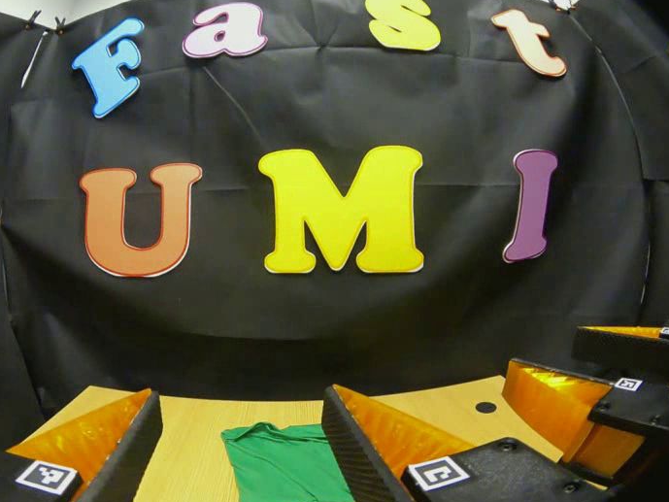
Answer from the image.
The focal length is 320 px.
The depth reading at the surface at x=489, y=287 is 63.4 cm.
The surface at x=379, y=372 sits 64.3 cm from the camera.
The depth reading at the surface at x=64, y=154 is 48.7 cm.
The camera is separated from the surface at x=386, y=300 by 61.6 cm.
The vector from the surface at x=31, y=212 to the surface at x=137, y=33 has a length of 57.8 cm.
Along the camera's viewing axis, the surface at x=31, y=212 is 45.7 cm out.
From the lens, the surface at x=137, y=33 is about 46.8 cm away.
